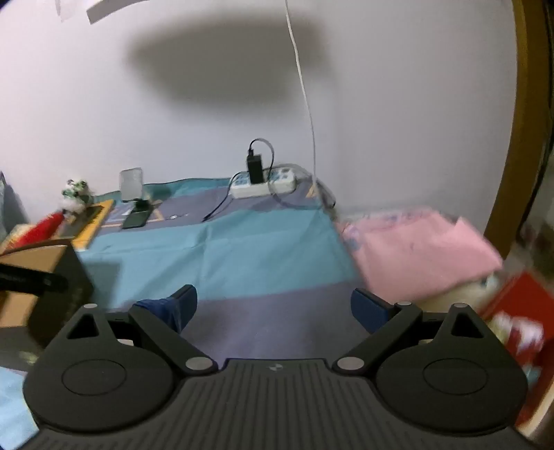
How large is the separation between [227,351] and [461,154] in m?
1.097

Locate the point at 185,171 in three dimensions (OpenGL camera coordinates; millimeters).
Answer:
(-290, 166, -764)

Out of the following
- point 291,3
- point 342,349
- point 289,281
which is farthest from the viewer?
point 291,3

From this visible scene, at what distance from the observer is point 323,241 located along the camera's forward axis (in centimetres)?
55.0

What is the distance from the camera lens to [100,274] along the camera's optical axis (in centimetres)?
46.7

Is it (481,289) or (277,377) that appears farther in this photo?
(481,289)

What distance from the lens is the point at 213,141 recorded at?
731 millimetres

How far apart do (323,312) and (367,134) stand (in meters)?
0.622

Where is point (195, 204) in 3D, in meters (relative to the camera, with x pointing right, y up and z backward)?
(-0.239, 0.058, -0.731)

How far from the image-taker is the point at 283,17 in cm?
55.7

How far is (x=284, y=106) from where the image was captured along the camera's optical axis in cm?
70.4

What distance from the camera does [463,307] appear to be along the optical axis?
0.234 feet

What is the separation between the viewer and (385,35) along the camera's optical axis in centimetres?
59.8

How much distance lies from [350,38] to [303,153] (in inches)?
16.06

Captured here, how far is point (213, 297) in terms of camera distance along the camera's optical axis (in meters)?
0.423

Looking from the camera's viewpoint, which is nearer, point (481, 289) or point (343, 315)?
point (343, 315)

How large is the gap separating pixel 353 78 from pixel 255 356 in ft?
2.515

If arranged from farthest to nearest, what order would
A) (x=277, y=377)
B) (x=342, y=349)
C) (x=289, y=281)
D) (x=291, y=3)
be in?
(x=291, y=3) > (x=289, y=281) > (x=342, y=349) > (x=277, y=377)

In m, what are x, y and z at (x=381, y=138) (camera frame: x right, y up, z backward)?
(0.349, 0.291, -0.785)

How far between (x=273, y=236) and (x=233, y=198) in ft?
0.798

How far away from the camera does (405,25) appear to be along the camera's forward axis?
57.5cm

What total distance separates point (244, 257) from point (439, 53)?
94.3 centimetres

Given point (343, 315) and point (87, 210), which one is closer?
point (343, 315)
